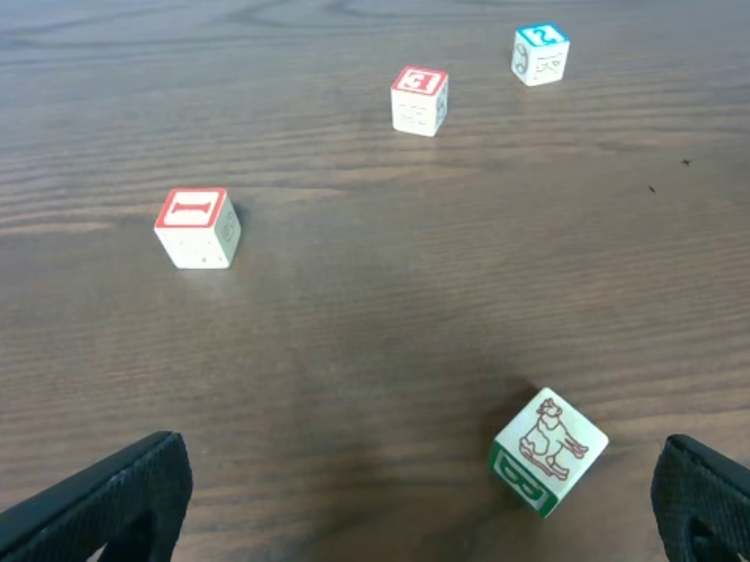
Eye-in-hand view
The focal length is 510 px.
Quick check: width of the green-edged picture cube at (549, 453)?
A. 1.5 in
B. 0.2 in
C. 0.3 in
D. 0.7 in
A.
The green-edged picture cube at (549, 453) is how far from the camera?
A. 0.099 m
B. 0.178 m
B.
